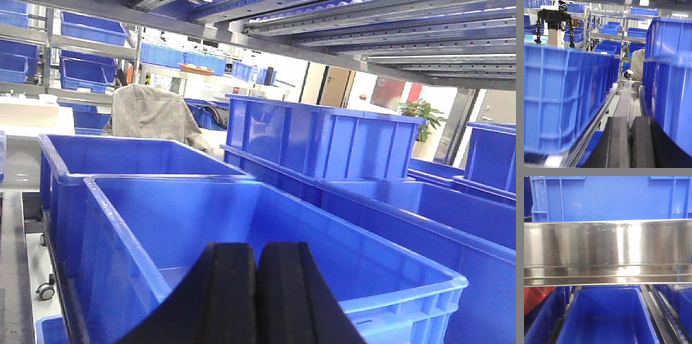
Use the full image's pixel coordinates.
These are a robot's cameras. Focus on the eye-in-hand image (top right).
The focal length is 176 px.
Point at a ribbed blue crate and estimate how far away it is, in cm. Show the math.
Location: (561, 97)
Edges: (556, 153), (567, 47)
Apparent size = √((567 − 556)² + (153 − 47)²) = 107 px
True size ≈ 16.1 cm
Depth = focal length × true size ÷ apparent size = 176 × 16.1 ÷ 107 = 26.5 cm
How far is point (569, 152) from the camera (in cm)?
30.3
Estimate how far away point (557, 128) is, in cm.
26.9
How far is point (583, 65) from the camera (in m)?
0.30
